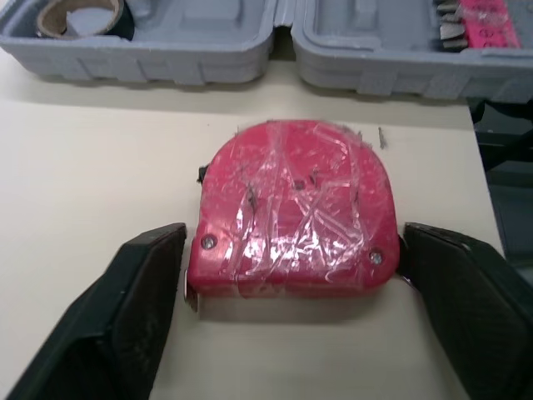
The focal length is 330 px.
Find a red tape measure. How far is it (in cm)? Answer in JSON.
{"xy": [291, 208], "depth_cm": 8.9}
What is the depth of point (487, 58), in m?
0.112
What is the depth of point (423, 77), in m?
0.119
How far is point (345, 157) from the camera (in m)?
0.096
